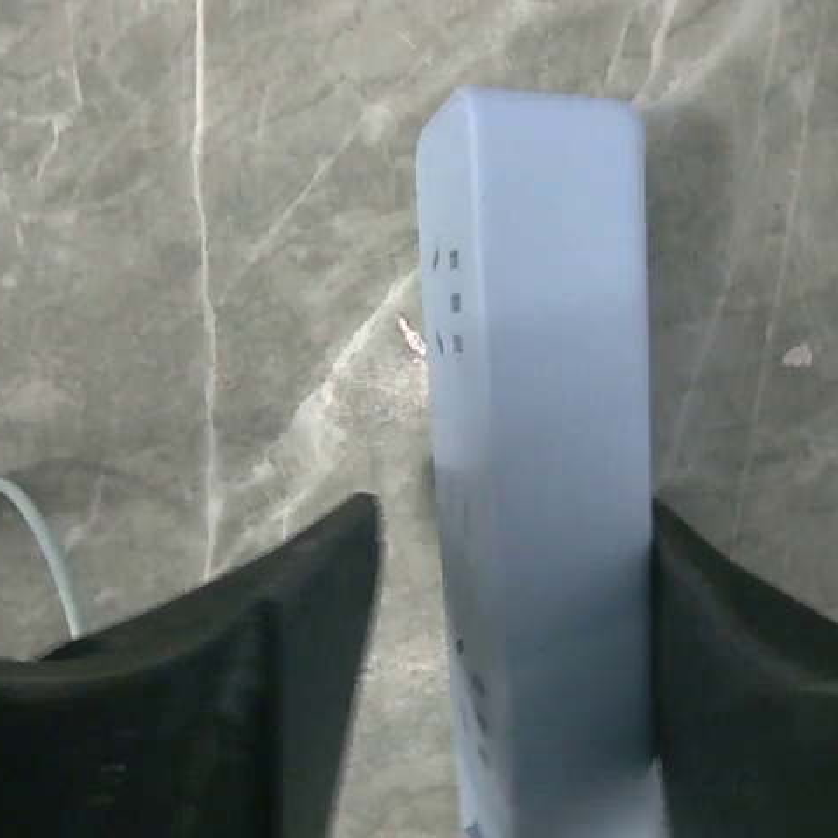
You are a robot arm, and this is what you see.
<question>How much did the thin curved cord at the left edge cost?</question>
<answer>Can't tell from the photo.</answer>
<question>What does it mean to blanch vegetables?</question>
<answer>Boil briefly, then cool quickly in ice water.</answer>
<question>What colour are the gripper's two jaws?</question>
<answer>The gripper's jaws are black.</answer>
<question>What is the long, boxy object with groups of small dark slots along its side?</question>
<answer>It looks like a power strip with several sockets.</answer>
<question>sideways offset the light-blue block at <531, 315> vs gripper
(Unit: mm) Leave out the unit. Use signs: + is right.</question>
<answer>+5</answer>
